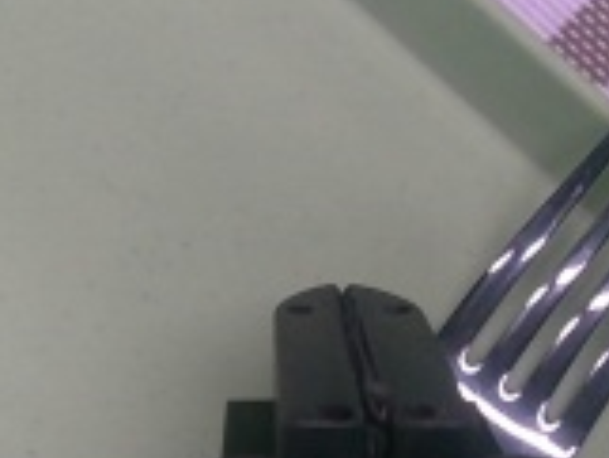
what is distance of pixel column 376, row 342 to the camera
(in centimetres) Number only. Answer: 8.5
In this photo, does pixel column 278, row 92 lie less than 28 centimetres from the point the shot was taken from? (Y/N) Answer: Y
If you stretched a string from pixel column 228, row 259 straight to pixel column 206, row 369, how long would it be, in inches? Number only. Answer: 0.6
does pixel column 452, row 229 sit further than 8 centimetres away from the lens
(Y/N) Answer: Y
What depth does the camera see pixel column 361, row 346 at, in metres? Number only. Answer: 0.086
